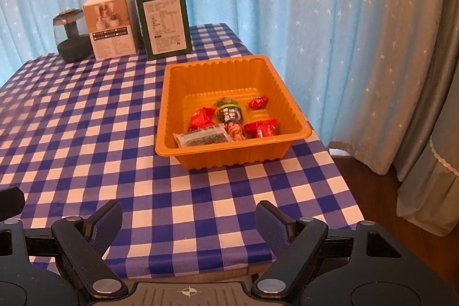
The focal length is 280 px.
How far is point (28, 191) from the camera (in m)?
0.432
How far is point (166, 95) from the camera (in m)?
0.486
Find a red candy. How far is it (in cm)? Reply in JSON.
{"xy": [201, 119], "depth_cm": 48.6}
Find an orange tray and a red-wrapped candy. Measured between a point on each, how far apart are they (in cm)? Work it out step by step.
Orange tray: at (192, 85), depth ≈ 58.8 cm
Red-wrapped candy: at (265, 128), depth ≈ 43.1 cm
Gap across the image ≈ 14.6 cm
Depth gap = 58.8 - 43.1 = 15.7 cm
Straight-line distance = √(gap across the image² + depth gap²) = √(14.6² + 15.7²) = 21.4 cm
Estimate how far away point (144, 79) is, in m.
0.679
